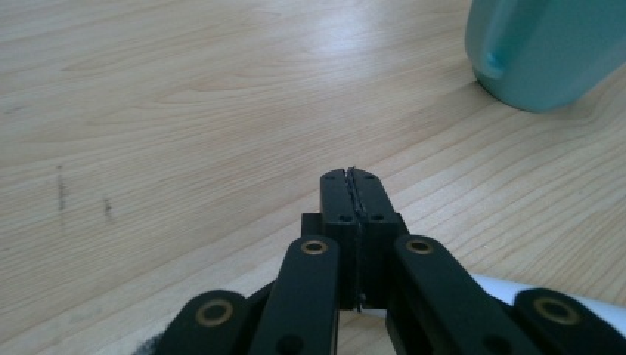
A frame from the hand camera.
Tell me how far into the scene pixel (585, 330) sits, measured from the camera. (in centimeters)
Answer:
5.1 cm.
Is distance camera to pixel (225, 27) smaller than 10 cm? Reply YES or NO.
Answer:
NO.
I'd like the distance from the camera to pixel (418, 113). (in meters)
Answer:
0.201 m.
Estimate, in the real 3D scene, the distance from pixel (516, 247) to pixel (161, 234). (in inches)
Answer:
6.8 in.
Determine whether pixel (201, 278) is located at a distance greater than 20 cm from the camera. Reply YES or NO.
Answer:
NO.
